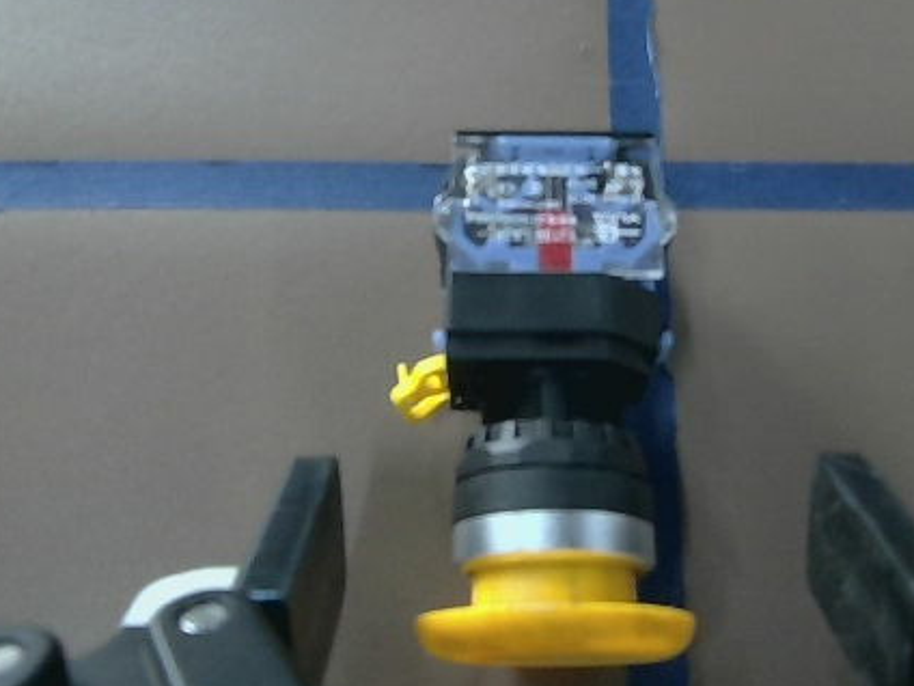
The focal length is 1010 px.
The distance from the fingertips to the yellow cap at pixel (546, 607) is 3.2 cm.
